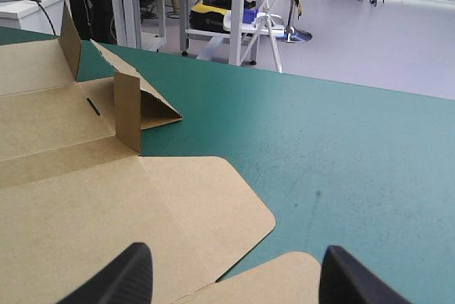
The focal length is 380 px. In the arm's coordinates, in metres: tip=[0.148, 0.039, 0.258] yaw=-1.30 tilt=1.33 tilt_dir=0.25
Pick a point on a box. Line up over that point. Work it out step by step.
Box: pixel (101, 211)
Going straight down, the gripper lands: below the image
Offset right in the image: about -0.123 m
Offset up in the image: about 0.220 m
Image right, in the arm's axes = (cos(yaw), sin(yaw)) = (cos(-1.30), sin(-1.30)) = (0.267, -0.964)
Image up, in the arm's axes = (-sin(yaw), cos(yaw)) = (0.964, 0.267)
Move = offset right * image right + offset up * image up = -0.123 * (0.267, -0.964) + 0.220 * (0.964, 0.267) = (0.179, 0.177) m
Goal = tip + move = (0.148, 0.039) + (0.179, 0.177) = (0.327, 0.216) m
Distance to move = sqrt(0.179^2 + 0.177^2) = 0.252 m
Lined up before the move (within 0.02 m)? 0.252 >= 0.02, so no
